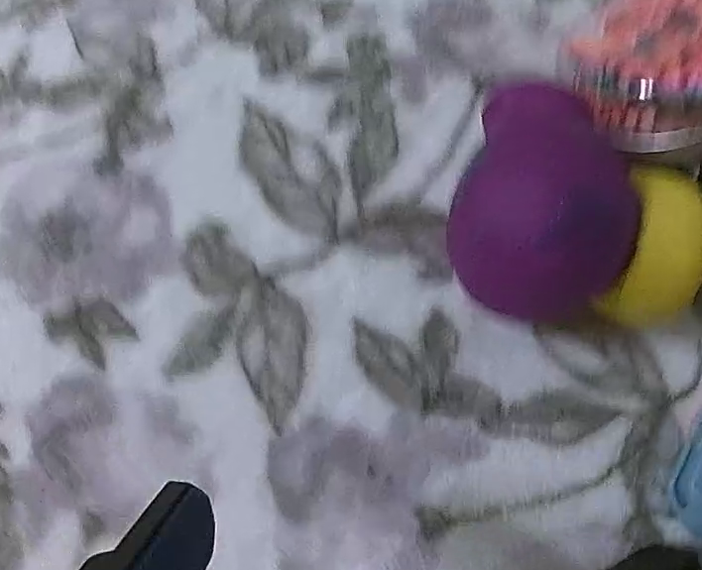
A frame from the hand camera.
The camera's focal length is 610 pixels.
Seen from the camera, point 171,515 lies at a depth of 98 mm.
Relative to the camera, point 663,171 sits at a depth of 168 mm.
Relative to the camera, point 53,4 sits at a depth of 242 mm.
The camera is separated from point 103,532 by 165 mm.
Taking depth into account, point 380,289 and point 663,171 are 95 mm apart.
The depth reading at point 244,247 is 192 mm.
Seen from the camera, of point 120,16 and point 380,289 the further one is point 120,16.
